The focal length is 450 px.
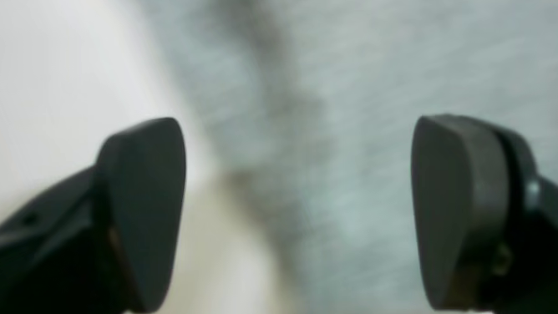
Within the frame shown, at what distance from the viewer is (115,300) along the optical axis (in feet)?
0.29

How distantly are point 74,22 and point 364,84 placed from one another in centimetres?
13.0

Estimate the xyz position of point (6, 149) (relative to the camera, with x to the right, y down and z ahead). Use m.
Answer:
(-0.129, -0.003, 0.225)

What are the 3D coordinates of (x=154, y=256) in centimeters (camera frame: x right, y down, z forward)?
(-2.5, 2.1, 9.4)

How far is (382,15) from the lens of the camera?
0.18m

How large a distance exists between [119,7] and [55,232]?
0.15 m

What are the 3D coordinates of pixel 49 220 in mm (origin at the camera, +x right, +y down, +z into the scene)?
(-37, 11, 76)

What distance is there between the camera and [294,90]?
18.9 centimetres

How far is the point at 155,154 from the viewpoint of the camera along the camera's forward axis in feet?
0.32

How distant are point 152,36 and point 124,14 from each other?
0.053 feet

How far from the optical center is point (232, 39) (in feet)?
0.62

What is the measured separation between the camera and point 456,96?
175 mm

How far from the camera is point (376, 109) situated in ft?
0.60

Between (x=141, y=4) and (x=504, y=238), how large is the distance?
175 millimetres

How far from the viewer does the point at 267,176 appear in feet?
0.64

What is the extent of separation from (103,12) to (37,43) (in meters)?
0.04

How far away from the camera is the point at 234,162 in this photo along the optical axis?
0.20 metres

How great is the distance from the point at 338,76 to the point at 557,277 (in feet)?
0.42
